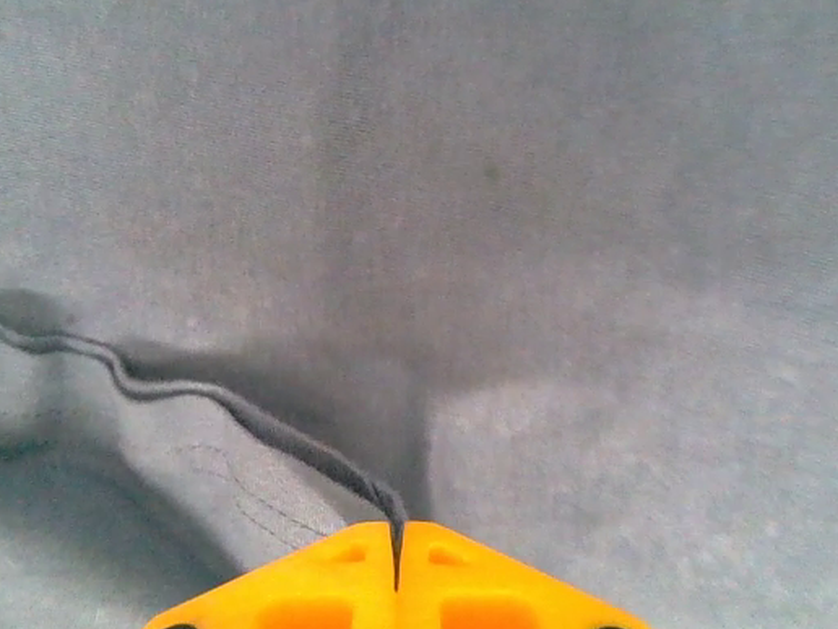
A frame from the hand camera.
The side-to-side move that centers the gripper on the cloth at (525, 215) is 22 mm to the right.
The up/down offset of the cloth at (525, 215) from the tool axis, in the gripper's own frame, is 41 mm up.
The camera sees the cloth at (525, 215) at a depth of 110 mm.
